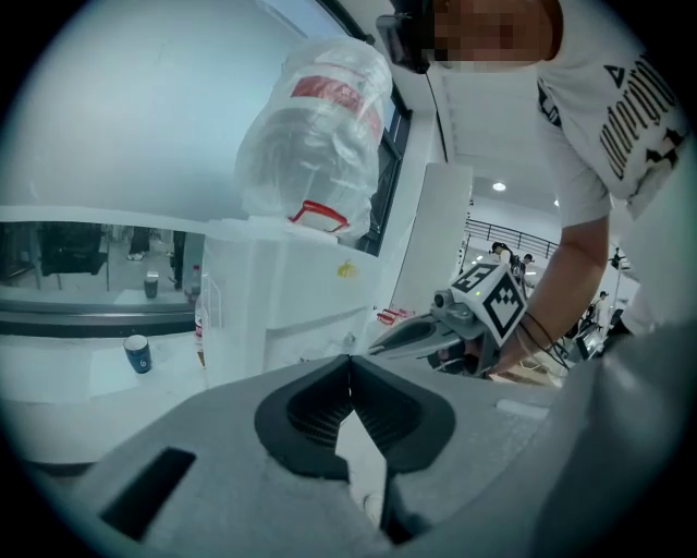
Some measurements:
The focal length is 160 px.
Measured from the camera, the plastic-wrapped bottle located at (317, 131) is 201 millimetres away.
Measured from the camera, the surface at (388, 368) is 81 millimetres away.
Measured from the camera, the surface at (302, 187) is 231 millimetres away.
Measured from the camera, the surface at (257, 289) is 143 millimetres away.
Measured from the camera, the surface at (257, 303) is 148 millimetres away.
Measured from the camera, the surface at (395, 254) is 1422 millimetres away.
